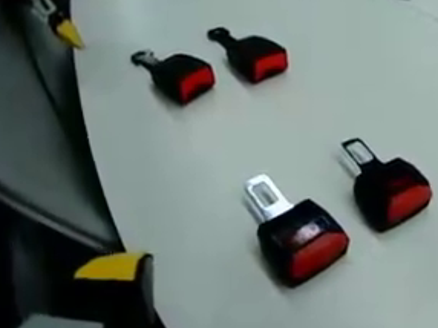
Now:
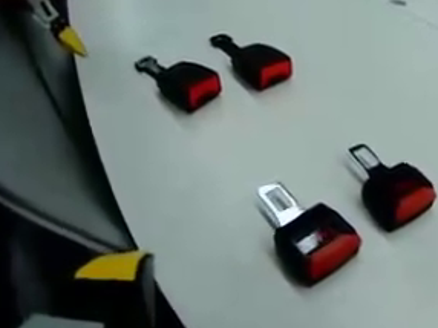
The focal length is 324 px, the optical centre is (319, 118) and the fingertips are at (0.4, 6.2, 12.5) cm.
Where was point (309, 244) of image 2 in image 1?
[293, 243]
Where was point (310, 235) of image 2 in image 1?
[295, 232]
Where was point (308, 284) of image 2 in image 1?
[292, 285]
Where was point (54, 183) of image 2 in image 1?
[47, 177]
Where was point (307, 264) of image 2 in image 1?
[290, 263]
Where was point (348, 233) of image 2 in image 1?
[335, 232]
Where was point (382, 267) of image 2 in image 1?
[372, 268]
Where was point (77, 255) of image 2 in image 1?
[75, 253]
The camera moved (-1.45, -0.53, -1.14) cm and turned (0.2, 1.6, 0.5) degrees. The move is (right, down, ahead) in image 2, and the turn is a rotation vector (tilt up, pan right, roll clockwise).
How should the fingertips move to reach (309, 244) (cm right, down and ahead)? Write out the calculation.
In image 1: (293, 243)
Lens distortion: small
Without the rotation = (293, 243) rotated by (-0.2, -1.6, -0.5) degrees = (285, 245)
Shift in x = 285 - 309 = -24 px
Pixels from centre = 285 - 319 = -34 px
Depth = (focal length * move right - pixels from centre * move ahead) / shift = (324 * (-1.45) - (-34) * (-1.14)) / (-24) = (-469.8 - 38.76) / (-24) = -508.56 / (-24) = 21.2 cm
Right of the camera ≈ -0.7 cm
Down from the camera ≈ 8.7 cm
From the fingertips = (right, down, depth) - fingertips = (-0.7, 8.7, 21.2) - (0.4, 6.2, 12.5) = (-1.1, 2.5, 8.7) cm
Would closing now pinch that exact spot? no
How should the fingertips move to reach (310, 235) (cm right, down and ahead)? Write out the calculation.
In image 1: (295, 232)
Lens distortion: small
Without the rotation = (295, 232) rotated by (-0.2, -1.6, -0.5) degrees = (287, 234)
Shift in x = 287 - 310 = -23 px
Pixels from centre = 287 - 319 = -32 px
Depth = (focal length * move right - pixels from centre * move ahead) / shift = (324 * (-1.45) - (-32) * (-1.14)) / (-23) = (-469.8 - 36.48) / (-23) = -506.28 / (-23) = 22.0 cm
Right of the camera ≈ -0.7 cm
Down from the camera ≈ 8.3 cm
From the fingertips = (right, down, depth) - fingertips = (-0.7, 8.3, 22.0) - (0.4, 6.2, 12.5) = (-1.1, 2.1, 9.5) cm
Would closing now pinch that exact spot? no
